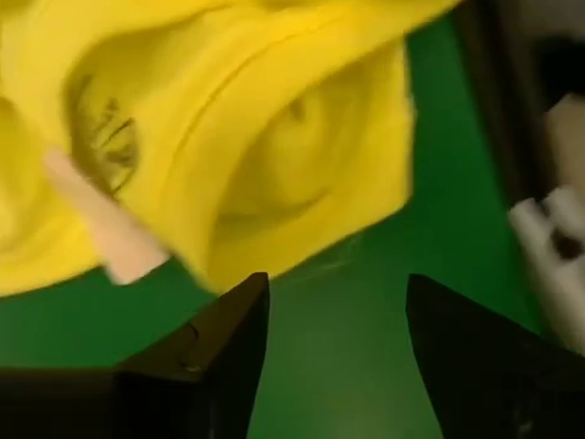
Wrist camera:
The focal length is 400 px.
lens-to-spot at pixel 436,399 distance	0.085 m
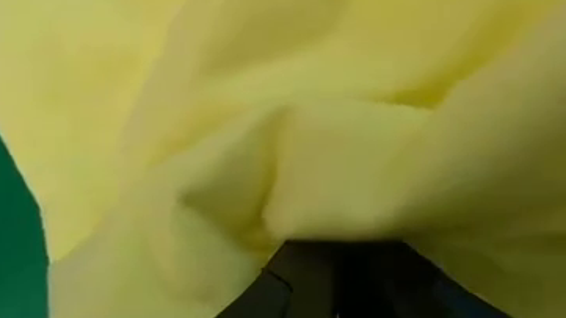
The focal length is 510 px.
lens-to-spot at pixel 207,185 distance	0.107 m
